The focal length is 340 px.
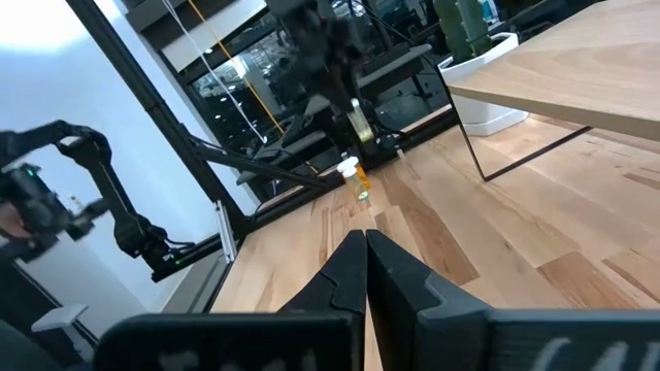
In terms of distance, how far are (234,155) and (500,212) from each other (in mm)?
586

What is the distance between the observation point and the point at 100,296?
6.759ft

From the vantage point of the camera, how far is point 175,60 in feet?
11.740

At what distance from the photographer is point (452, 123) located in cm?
73.6

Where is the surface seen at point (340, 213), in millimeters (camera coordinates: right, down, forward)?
(6, 53, 634)

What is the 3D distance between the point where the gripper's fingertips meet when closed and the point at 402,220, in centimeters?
40.0

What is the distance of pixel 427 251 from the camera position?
0.403 meters

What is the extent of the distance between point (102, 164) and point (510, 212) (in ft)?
2.745

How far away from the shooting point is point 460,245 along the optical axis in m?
0.382

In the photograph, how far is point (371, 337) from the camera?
0.332 meters

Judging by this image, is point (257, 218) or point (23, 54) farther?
point (23, 54)

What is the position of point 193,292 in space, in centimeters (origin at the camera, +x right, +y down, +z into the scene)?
(-29.9, 22.0, 69.0)

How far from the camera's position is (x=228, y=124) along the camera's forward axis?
3842mm

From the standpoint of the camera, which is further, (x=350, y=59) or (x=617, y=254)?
(x=350, y=59)

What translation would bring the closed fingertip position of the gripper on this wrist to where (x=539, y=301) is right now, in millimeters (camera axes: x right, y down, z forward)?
(156, 77, 164)

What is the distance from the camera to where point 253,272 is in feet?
1.996

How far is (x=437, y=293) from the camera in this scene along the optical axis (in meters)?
0.064

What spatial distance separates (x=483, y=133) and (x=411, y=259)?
0.586 metres

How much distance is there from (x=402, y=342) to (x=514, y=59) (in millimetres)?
393

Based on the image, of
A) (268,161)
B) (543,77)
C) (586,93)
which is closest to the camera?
(586,93)

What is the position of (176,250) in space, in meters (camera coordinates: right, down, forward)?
(-0.423, 0.171, 0.877)

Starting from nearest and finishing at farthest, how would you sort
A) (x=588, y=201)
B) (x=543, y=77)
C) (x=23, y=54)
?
1. (x=543, y=77)
2. (x=588, y=201)
3. (x=23, y=54)

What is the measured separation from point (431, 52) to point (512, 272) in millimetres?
897

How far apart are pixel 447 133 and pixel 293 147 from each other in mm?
622

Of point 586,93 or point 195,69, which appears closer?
point 586,93

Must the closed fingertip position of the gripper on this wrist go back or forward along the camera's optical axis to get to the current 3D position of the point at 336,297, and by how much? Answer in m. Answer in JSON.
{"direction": "back", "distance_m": 0.046}

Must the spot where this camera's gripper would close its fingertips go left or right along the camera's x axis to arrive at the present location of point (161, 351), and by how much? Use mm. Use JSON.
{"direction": "left", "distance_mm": 30}
